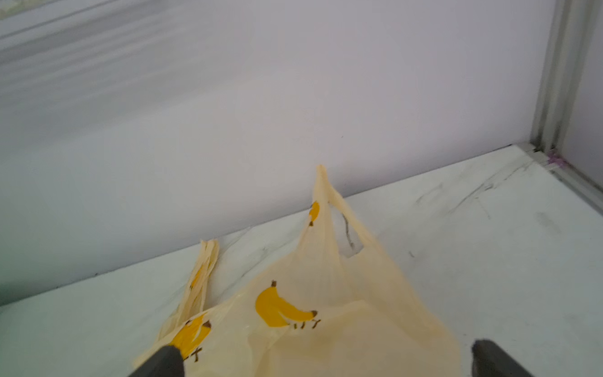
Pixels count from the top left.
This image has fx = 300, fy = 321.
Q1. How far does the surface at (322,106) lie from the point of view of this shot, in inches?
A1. 15.4

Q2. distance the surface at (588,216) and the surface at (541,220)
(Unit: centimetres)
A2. 4.7

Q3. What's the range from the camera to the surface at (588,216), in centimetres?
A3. 31.8

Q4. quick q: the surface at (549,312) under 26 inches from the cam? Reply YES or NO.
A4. YES

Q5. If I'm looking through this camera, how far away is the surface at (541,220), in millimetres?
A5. 332

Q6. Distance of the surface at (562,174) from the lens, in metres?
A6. 0.381

